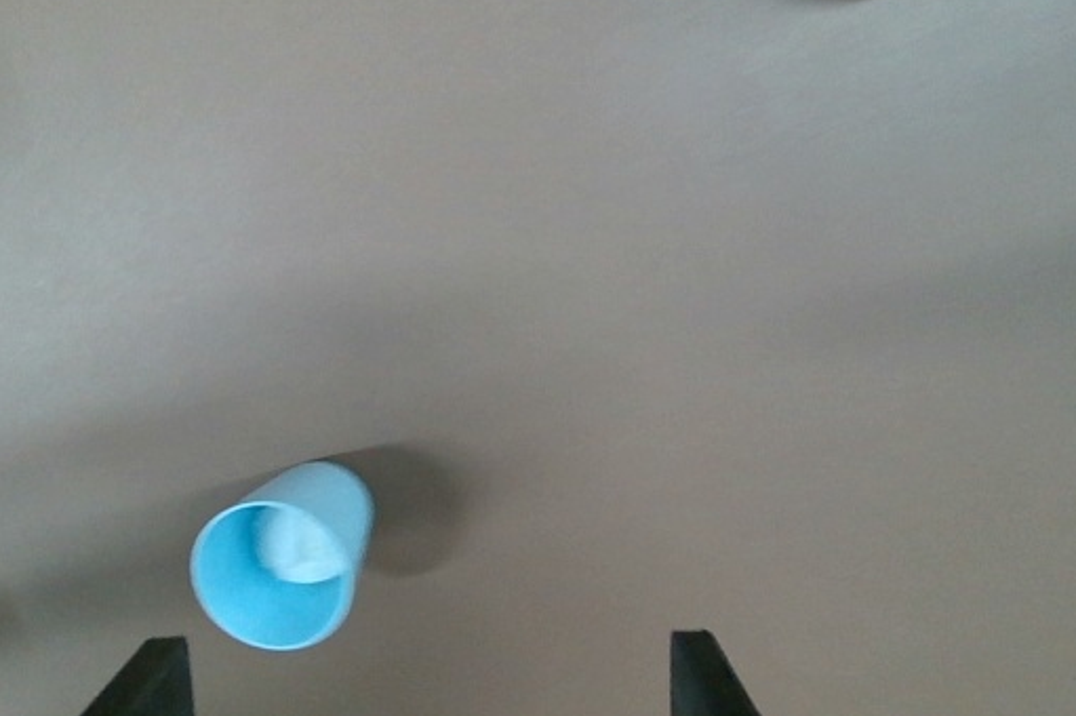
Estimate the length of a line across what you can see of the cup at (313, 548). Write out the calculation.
Physical size ≈ 9.3 cm
Edge pixels: (210, 616), (372, 510)
Apparent size = √((372 − 210)² + (616 − 510)²) = 194 px
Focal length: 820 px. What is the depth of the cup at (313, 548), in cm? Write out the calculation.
Distance from the camera = focal length × physical size ÷ apparent size = 820 × 9.3 ÷ 194 = 39.3 cm
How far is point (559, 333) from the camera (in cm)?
41.9
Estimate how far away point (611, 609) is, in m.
0.45
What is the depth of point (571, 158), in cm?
39.9
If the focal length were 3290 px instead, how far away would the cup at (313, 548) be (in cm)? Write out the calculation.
Distance from the camera = focal length × physical size ÷ apparent size = 3290 × 9.3 ÷ 194 = 157.7 cm
